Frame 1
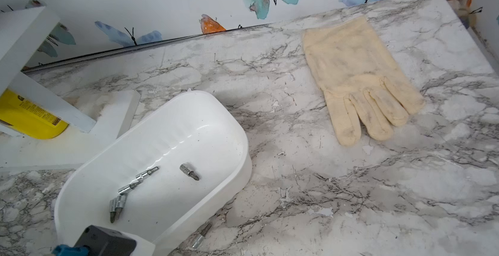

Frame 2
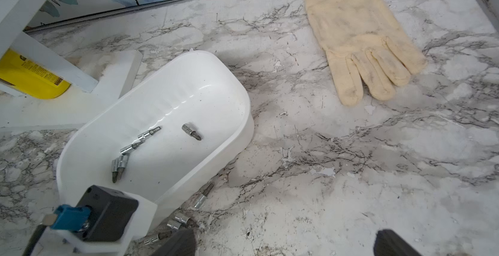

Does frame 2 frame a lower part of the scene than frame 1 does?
Yes.
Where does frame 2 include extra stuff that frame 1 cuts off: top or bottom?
Bottom.
